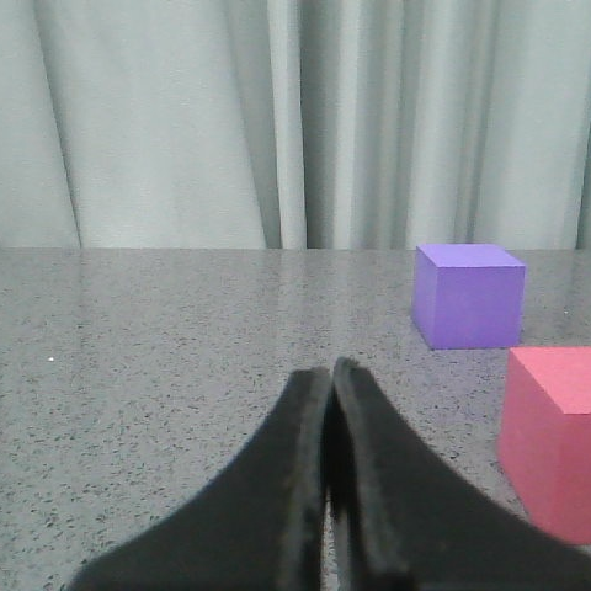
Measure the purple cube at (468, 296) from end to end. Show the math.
Actual size ≈ 7.9 cm
Opposite edges: (414, 296), (522, 296)
Size in the image = 522 - 414 = 108 px
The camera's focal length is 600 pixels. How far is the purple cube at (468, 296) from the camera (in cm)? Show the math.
Depth = focal length * actual size / size in the image = 600 * 7.9 / 108 = 43.9 cm
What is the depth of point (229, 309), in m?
0.48
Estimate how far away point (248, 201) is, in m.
0.65
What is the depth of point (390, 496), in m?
0.07
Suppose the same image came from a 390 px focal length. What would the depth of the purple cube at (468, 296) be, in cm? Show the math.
Depth = focal length * actual size / size in the image = 390 * 7.9 / 108 = 28.5 cm
